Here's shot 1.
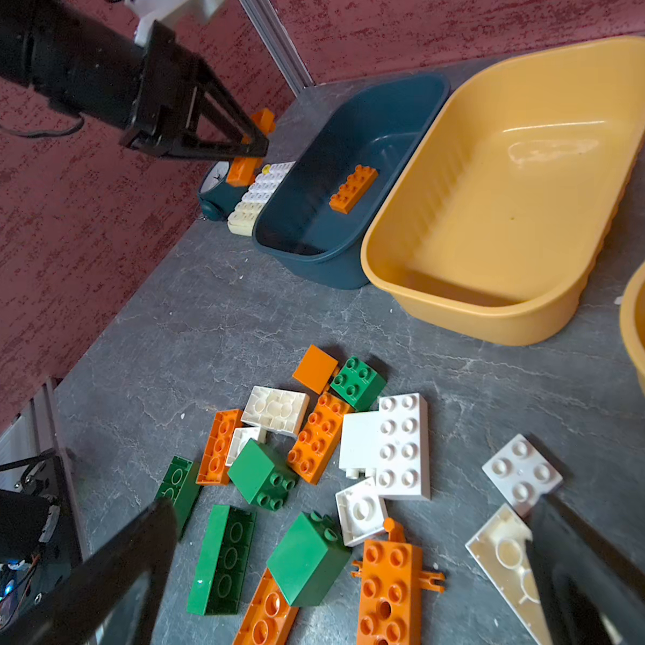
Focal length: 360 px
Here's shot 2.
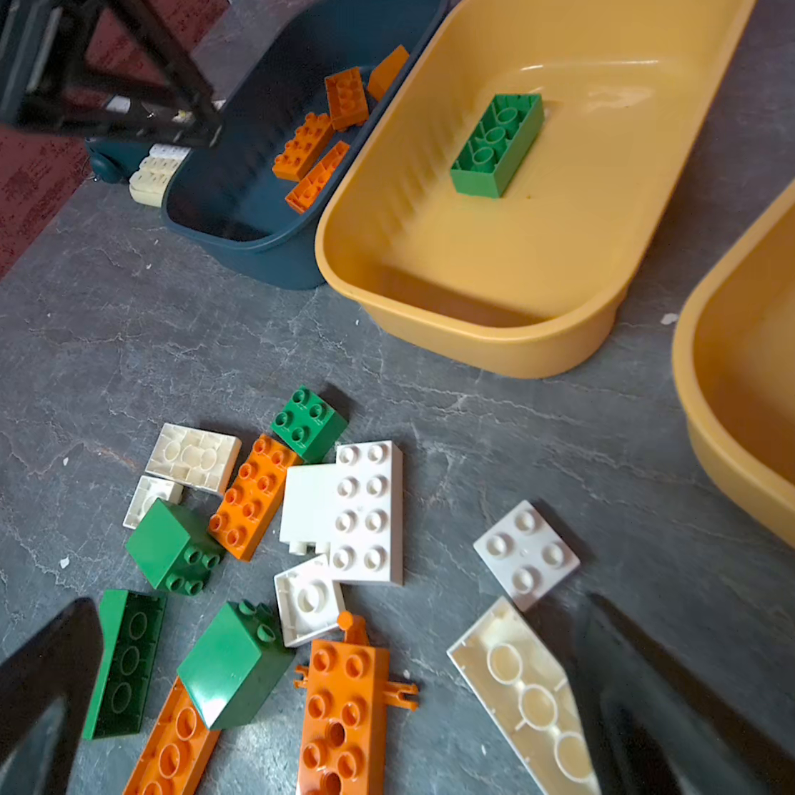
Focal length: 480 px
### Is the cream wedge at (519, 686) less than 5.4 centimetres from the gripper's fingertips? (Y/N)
N

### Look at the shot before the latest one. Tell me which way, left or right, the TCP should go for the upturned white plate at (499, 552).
right

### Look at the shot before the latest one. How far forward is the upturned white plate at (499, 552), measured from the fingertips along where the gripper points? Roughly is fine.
6 centimetres

